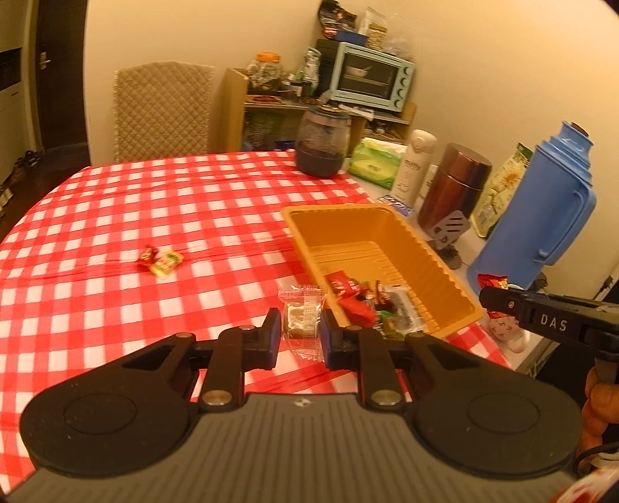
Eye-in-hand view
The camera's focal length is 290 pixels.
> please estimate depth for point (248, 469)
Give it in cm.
3.9 centimeters.
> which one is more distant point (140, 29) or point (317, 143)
Point (140, 29).
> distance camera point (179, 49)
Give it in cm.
104.4 centimeters.
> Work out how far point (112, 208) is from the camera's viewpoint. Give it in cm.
46.2 centimeters.
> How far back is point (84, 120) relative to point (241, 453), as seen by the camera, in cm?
205.2 centimeters.
